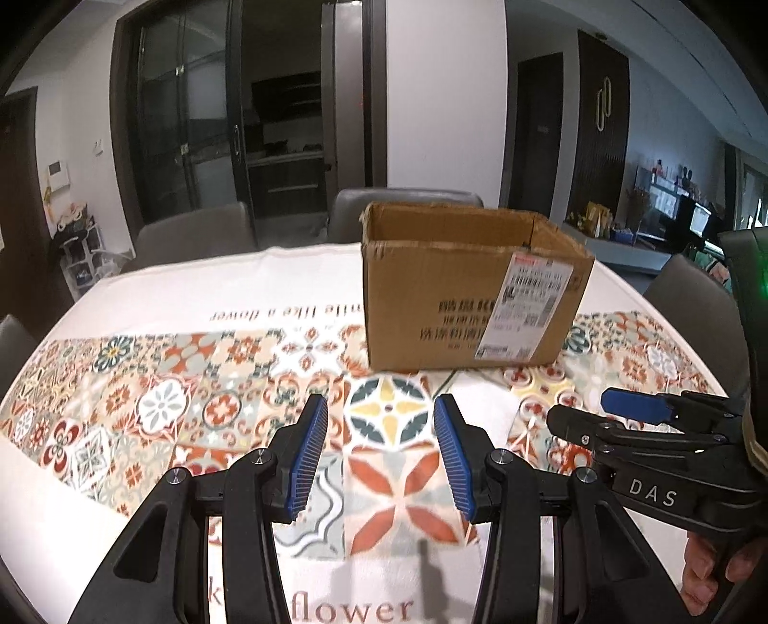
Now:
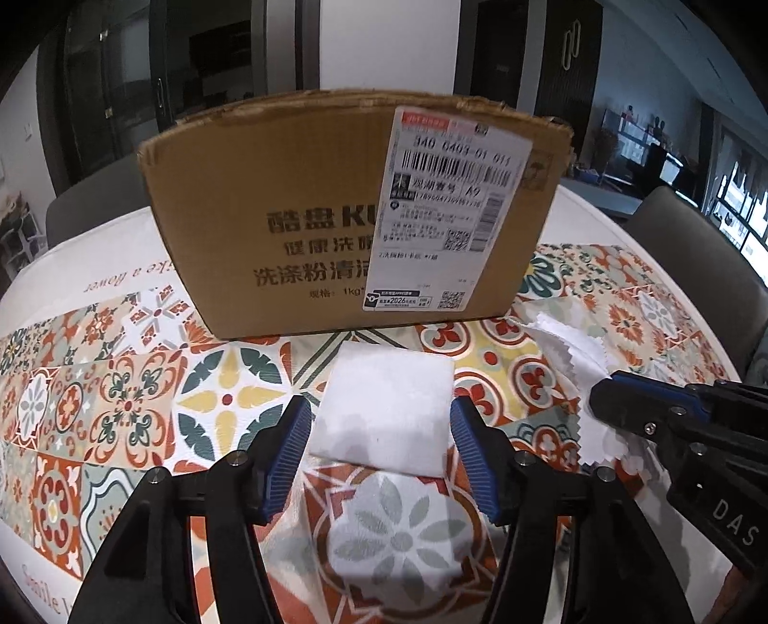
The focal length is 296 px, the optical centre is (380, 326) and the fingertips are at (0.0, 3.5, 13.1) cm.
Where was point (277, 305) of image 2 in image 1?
[427, 352]
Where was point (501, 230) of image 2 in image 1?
[554, 314]
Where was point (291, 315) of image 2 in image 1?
[432, 358]
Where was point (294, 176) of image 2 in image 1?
[459, 283]
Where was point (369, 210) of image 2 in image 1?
[491, 303]
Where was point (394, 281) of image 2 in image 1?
[495, 342]
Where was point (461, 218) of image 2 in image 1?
[534, 308]
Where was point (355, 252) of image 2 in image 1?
[479, 325]
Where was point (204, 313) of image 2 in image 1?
[372, 353]
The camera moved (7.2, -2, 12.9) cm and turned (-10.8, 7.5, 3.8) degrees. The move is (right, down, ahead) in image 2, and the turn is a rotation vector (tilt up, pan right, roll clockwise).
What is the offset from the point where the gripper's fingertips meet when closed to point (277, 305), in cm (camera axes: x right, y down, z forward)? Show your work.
Same point in image 1: (427, 352)
Lens distortion: small
Corrected for the turn = (427, 352) rotated by (10.8, -7.5, -3.8) degrees = (388, 294)
Disparity in x = 388 - 277 = 111 px
Pixels from centre = 388 - 380 = 8 px
Depth = (focal length * move right - pixels from centre * move ahead) / disparity = (296 * 7.2 - 8 * 12.9) / 111 = (2131.2 - 103.2) / 111 = 2028 / 111 = 18.3 cm
Right of the camera ~ -6.7 cm
Down from the camera ~ -1.4 cm
Offset = (right, down, depth) - fingertips = (-6.7, -1.4, 18.3) - (0.0, 3.5, 13.1) = (-6.7, -4.9, 5.2) cm
Is that point where the fingertips would close? no
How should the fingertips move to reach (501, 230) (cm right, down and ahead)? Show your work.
Same point in image 1: (554, 314)
Lens distortion: too large to triangulate
Depth by eye ~ 15.7 cm
Right of the camera ~ 7.1 cm
Down from the camera ~ -5.7 cm
Offset = (right, down, depth) - fingertips = (7.1, -5.7, 15.7) - (0.0, 3.5, 13.1) = (7.1, -9.2, 2.6) cm
Is that point where the fingertips would close? no
